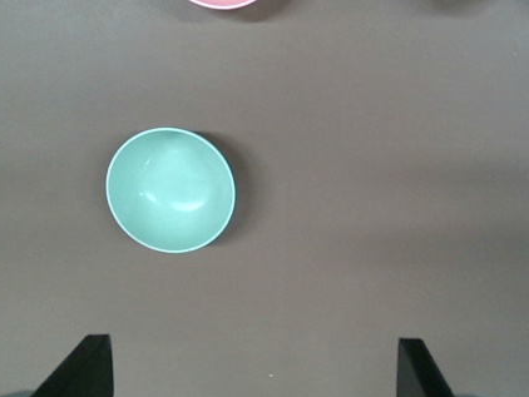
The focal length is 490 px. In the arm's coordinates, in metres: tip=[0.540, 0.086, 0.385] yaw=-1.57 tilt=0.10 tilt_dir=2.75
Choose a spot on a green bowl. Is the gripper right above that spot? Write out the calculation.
Green bowl: pixel (169, 182)
Where the gripper would land: (291, 153)
Gap right in the image: about -0.139 m
Gap up in the image: about -0.033 m
Image right, in the arm's axes = (cos(yaw), sin(yaw)) = (cos(-1.57), sin(-1.57)) = (0.001, -1.000)
Image up, in the arm's axes = (-sin(yaw), cos(yaw)) = (1.000, 0.001)
Move = gap right * image right + gap up * image up = -0.139 * (0.001, -1.000) + (-0.033) * (1.000, 0.001) = (-0.033, 0.139) m
New position = tip + move = (0.540, 0.086) + (-0.033, 0.139) = (0.507, 0.225) m
Distance to move = sqrt((-0.033)^2 + 0.139^2) = 0.143 m
Lined up (within 0.02 m)? 0.143 >= 0.02, so no
